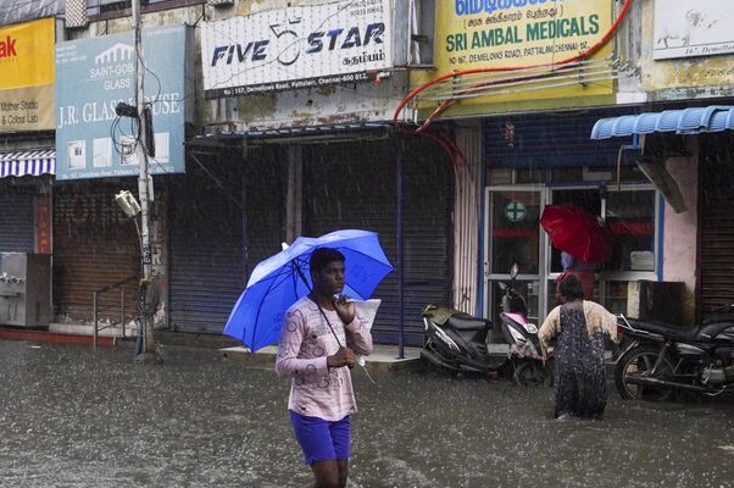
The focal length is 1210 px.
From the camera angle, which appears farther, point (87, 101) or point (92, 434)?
point (87, 101)

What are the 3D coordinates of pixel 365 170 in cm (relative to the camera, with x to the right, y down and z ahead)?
(-2, -105, 1736)

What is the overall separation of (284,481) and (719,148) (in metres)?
7.52

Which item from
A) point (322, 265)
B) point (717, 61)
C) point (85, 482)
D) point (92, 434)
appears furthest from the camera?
point (717, 61)

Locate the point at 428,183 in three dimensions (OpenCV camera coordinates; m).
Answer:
(0.84, -0.82, 16.52)

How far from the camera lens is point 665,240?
14083mm

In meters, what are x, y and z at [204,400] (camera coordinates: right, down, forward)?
(-1.72, 1.66, 12.76)

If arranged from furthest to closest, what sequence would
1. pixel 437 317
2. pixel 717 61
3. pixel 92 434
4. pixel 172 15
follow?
pixel 172 15 → pixel 437 317 → pixel 717 61 → pixel 92 434

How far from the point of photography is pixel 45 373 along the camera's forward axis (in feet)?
50.5

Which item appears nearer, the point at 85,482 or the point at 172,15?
the point at 85,482

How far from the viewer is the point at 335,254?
706cm

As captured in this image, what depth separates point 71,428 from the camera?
425 inches

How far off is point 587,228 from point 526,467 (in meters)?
5.96

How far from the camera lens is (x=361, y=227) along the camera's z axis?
17428mm

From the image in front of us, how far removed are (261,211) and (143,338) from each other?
2.79 m

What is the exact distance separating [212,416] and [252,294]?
4.59 meters

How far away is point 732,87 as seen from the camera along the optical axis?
1244 centimetres

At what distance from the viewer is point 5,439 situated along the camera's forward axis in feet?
33.4

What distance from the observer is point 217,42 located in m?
17.6

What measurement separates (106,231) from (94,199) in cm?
63

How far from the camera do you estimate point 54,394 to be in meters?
13.3

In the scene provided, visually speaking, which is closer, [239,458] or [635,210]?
[239,458]

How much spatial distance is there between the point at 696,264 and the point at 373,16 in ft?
16.7
